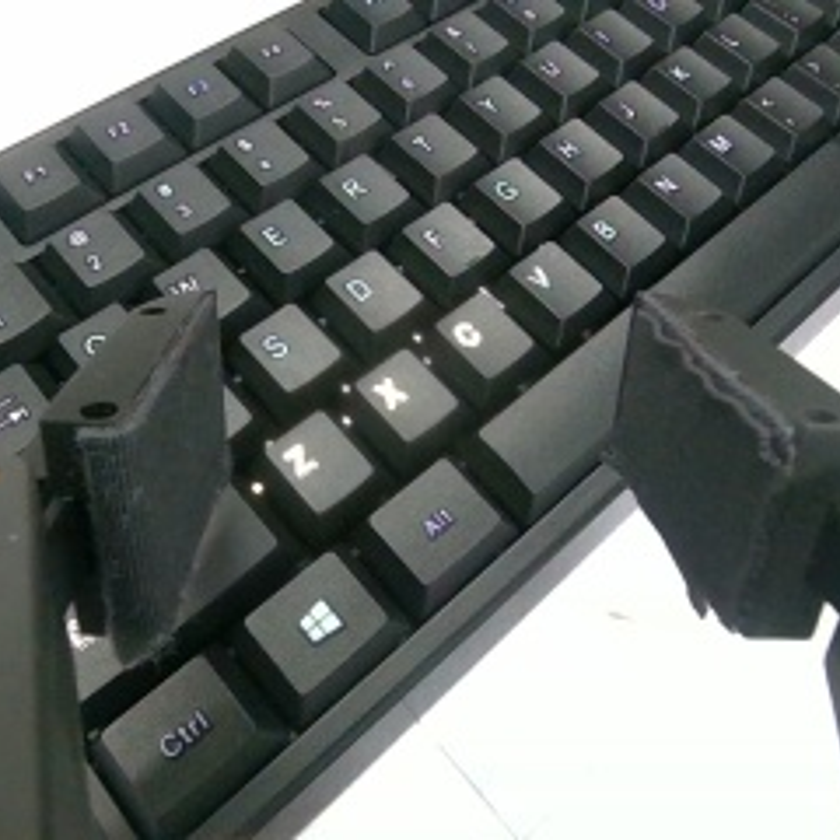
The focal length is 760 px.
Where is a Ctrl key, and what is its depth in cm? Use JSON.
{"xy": [176, 754], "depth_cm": 10.2}
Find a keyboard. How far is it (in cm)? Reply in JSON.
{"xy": [425, 173], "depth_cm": 14.9}
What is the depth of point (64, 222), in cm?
14.2
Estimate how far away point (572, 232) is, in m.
0.147
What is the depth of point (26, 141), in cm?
15.0
